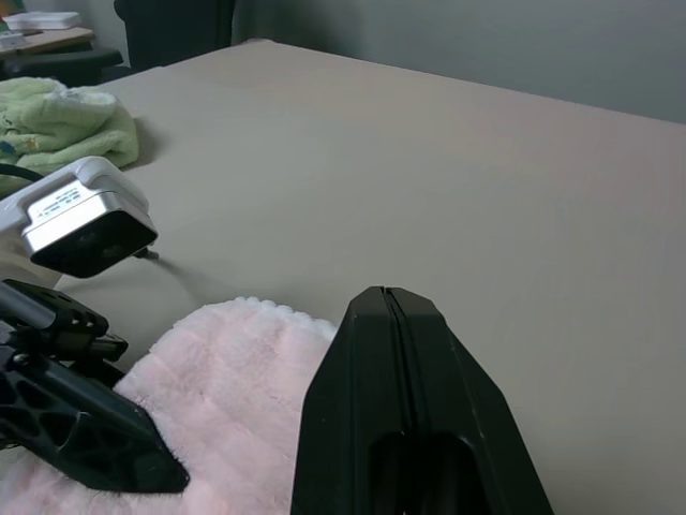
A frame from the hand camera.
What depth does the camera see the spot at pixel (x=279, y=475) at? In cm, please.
11
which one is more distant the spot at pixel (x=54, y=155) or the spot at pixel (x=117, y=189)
spot at pixel (x=54, y=155)
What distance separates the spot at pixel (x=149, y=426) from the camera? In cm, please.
13
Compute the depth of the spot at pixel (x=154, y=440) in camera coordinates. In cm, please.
13
